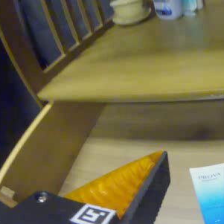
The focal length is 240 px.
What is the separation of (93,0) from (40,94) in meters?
0.26

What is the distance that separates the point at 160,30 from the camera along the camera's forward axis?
41.2cm

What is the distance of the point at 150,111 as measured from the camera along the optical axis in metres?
0.42

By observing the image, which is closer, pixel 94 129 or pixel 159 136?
pixel 159 136

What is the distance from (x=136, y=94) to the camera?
28.0 cm

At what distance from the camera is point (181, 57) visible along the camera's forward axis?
0.31 m

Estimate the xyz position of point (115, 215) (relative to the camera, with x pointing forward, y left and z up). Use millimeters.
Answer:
(91, 4, -47)

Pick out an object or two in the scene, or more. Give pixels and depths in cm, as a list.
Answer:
- tabletop (197, 64): 27.8 cm

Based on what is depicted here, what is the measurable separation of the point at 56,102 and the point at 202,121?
0.749ft

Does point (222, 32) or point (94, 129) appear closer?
point (222, 32)

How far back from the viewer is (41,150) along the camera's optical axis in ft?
1.16

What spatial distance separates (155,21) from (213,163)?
0.34 meters

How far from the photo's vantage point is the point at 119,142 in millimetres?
395

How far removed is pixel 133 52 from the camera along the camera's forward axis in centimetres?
37.2

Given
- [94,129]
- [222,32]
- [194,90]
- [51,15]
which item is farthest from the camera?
[94,129]

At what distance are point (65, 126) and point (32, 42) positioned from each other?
465 mm

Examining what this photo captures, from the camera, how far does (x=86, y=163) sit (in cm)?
38.8

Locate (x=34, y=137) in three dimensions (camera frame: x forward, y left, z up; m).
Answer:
(0.344, 0.119, -0.046)
